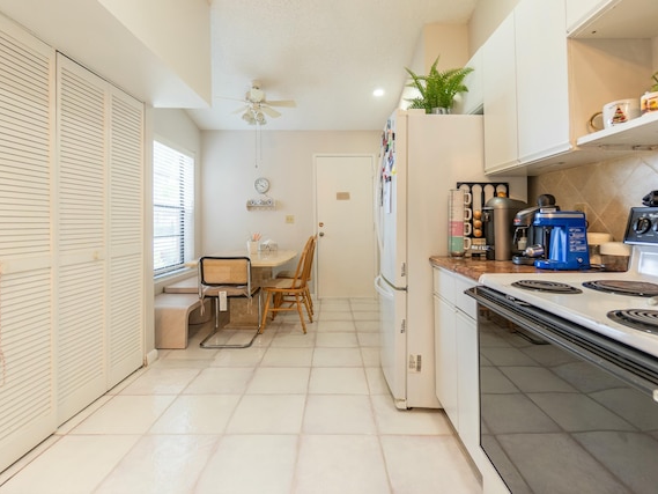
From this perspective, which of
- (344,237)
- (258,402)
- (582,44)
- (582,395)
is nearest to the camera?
(582,395)

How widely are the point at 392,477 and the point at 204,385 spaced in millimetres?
1364

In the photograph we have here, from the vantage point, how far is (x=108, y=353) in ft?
6.72

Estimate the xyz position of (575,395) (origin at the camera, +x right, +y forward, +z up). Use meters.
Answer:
(0.54, 0.71, -0.32)

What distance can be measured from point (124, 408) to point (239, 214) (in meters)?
3.15

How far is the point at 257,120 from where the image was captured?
3.81 meters

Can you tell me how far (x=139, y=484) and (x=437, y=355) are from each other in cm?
147

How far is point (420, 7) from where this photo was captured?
8.41ft

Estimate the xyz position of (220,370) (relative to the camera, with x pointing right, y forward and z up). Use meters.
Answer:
(-0.80, 2.39, -0.91)

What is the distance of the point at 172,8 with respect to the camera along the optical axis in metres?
1.94

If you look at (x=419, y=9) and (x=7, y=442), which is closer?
(x=7, y=442)

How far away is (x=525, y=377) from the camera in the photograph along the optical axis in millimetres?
899

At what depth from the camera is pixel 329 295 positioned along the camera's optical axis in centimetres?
478

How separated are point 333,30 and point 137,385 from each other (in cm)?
321

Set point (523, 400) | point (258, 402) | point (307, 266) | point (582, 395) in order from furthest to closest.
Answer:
point (307, 266), point (258, 402), point (523, 400), point (582, 395)

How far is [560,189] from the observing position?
66.2 inches

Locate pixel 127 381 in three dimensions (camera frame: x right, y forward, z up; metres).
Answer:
(-1.38, 2.22, -0.92)

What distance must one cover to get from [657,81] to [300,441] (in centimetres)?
204

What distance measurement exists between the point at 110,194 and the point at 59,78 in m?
0.67

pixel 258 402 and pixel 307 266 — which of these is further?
pixel 307 266

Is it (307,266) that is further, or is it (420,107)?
(307,266)

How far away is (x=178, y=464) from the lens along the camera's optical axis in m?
1.43

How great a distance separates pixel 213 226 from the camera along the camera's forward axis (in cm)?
469
